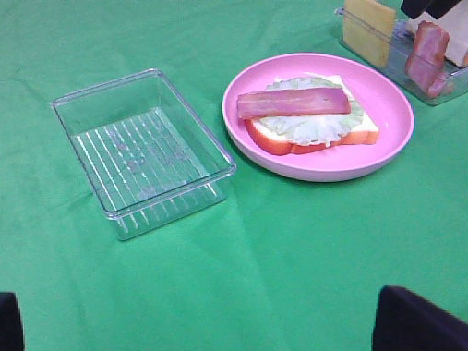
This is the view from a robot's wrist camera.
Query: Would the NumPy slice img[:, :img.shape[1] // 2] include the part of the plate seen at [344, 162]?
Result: no
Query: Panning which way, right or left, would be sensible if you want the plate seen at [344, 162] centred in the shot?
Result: right
